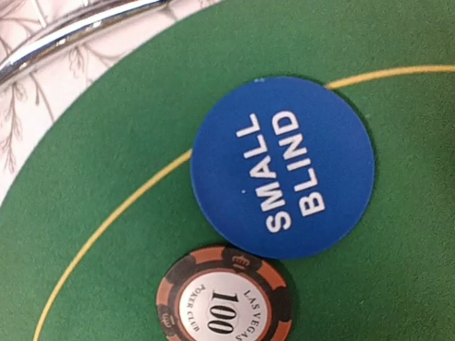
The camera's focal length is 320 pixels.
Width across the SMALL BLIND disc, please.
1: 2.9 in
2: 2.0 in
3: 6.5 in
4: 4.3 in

2

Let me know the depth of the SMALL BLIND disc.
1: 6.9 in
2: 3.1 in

2

